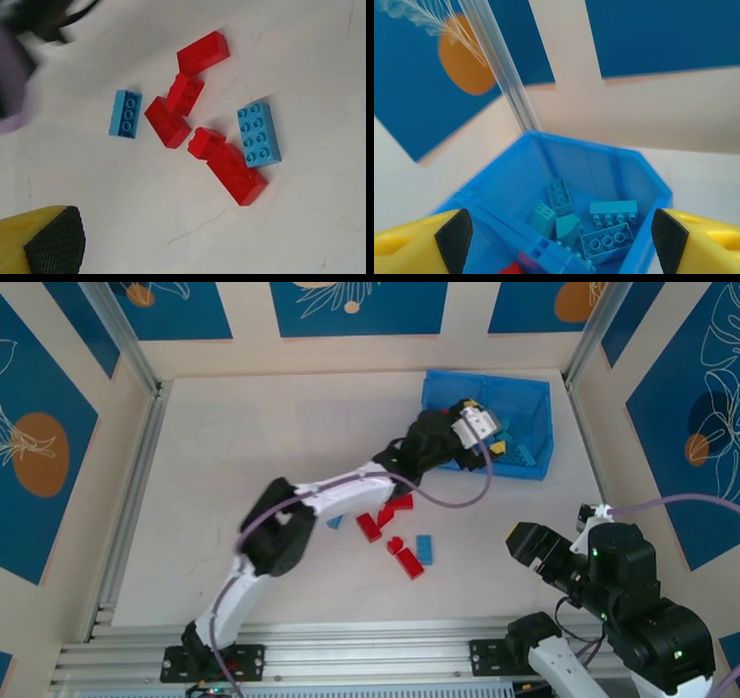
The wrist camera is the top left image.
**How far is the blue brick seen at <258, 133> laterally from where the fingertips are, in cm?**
Right by 3.5 cm

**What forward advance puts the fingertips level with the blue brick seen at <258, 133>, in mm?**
267 mm

